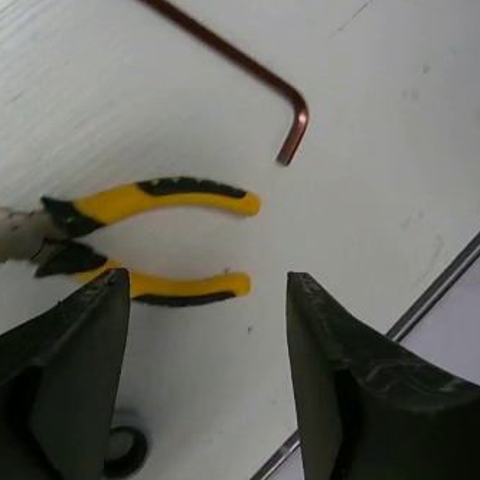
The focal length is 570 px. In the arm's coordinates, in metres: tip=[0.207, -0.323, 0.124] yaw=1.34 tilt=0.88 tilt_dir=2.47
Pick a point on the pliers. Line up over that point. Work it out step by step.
Pliers: at (51, 234)
Where the gripper would land: (100, 233)
Gap right in the image ≈ -0.023 m
Gap up in the image ≈ 0.002 m
Image right, in the arm's axes = (cos(yaw), sin(yaw)) = (cos(1.34), sin(1.34)) = (0.229, 0.973)
Image up, in the arm's axes = (-sin(yaw), cos(yaw)) = (-0.973, 0.229)
Move = gap right · image right + gap up · image up = -0.023 · (0.229, 0.973) + 0.002 · (-0.973, 0.229) = (-0.007, -0.022) m
Target = tip + move = (0.207, -0.323) + (-0.007, -0.022) = (0.200, -0.345) m
Distance to move = √((-0.007)² + (-0.022)²) = 0.023 m
Lined up already (within 0.02 m)? 0.023 ≥ 0.02, so no
